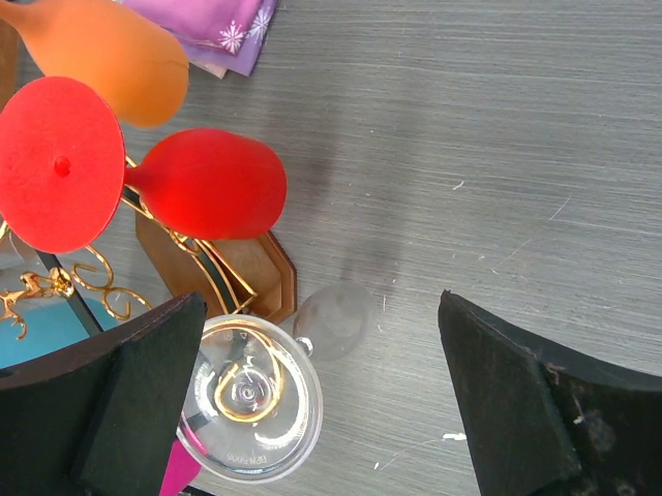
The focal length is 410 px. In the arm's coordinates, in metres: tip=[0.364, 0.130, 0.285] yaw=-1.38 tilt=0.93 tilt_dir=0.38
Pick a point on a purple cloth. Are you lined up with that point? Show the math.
Purple cloth: pixel (219, 25)
Where the gripper would land, going straight down: (388, 277)
Gap right in the image ~ -0.161 m
Gap up in the image ~ 0.254 m
Image right, in the arm's axes = (cos(yaw), sin(yaw)) = (cos(-1.38), sin(-1.38)) = (0.190, -0.982)
Image up, in the arm's axes = (-sin(yaw), cos(yaw)) = (0.982, 0.190)
Move = gap right * image right + gap up * image up = -0.161 * (0.190, -0.982) + 0.254 * (0.982, 0.190) = (0.219, 0.206) m
New position = tip + move = (0.364, 0.130) + (0.219, 0.206) = (0.583, 0.336) m
Length of the move = sqrt(0.219**2 + 0.206**2) = 0.301 m
Lined up (within 0.02 m)? 0.301 >= 0.02, so no
